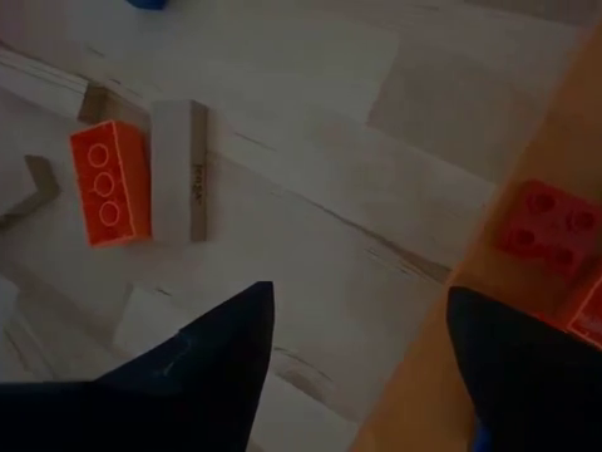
the wooden block near (179,170) side relative to gripper (left/right): left
forward TCP travel left to the wooden block near (179,170): 117 mm
end effector tip to the orange brick near (110,182) distance: 179 mm
